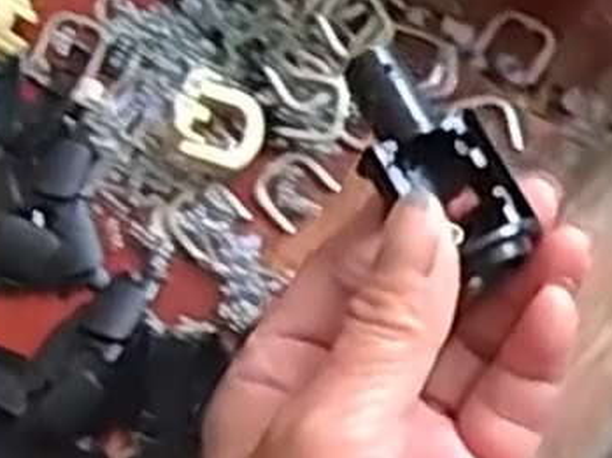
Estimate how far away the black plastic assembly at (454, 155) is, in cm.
26.7
